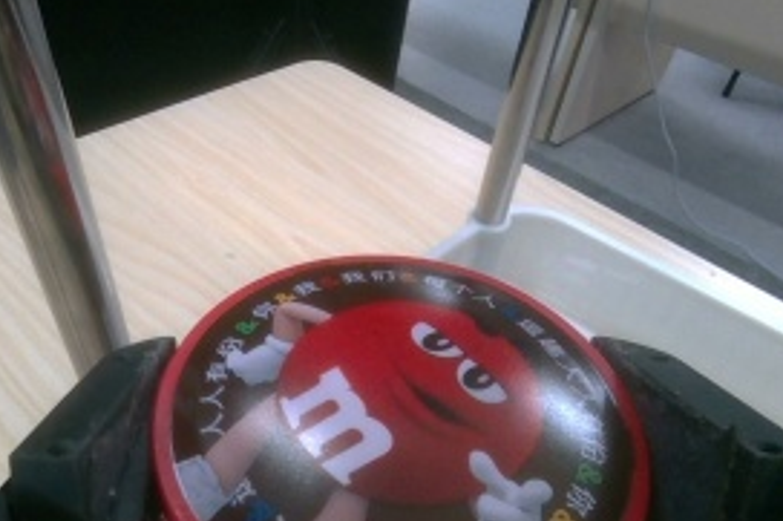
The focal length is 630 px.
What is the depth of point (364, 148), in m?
0.414
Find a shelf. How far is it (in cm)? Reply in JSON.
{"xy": [709, 320], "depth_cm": 22.7}
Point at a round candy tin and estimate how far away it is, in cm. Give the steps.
Pixel: (404, 433)
Opposite edges: (156, 466), (646, 466)
Size in the image = 646 - 156 = 490 px
Physical size ~ 6.3 cm
Distance = focal length * physical size / size in the image = 630 * 6.3 / 490 = 8.1 cm
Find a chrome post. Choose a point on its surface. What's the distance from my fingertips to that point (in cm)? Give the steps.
Where the fingertips would meet: pixel (373, 370), depth ~ 11.2 cm
Chrome post: pixel (24, 148), depth ~ 9.5 cm
Ahead = object depth - fingertip depth = 9.5 - 11.2 = -1.7 cm
Right of the fingertips ~ -5.5 cm
Down from the fingertips ~ -3.5 cm
Total distance = sqrt(ahead**2 + right**2 + down**2) = sqrt((-1.7)**2 + (-5.5)**2 + (-3.5)**2) = 6.7 cm
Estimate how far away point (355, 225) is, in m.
0.358
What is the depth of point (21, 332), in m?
0.295
